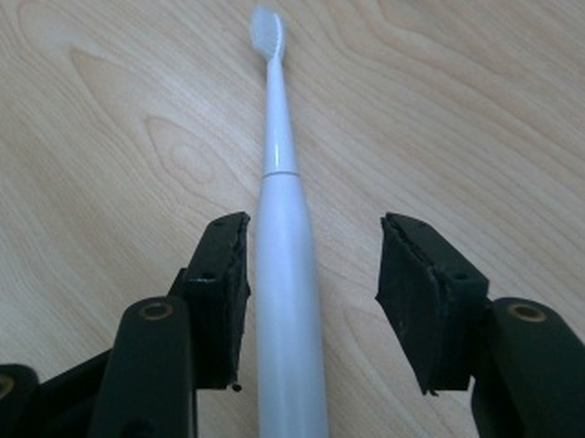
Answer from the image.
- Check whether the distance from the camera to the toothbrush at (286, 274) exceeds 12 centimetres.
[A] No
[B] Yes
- B
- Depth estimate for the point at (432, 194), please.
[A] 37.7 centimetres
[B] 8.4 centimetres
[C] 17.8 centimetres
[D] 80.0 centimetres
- C
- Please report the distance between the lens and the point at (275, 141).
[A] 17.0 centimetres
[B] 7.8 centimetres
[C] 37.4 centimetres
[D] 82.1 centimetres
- A
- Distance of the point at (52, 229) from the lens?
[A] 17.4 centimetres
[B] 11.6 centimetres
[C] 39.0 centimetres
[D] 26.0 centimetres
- A
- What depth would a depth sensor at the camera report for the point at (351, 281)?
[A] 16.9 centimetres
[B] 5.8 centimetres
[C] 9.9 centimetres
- A
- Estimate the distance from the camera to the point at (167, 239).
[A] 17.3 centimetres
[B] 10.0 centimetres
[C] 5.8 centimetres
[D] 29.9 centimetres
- A
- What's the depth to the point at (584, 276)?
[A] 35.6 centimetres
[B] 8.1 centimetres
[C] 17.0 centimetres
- C
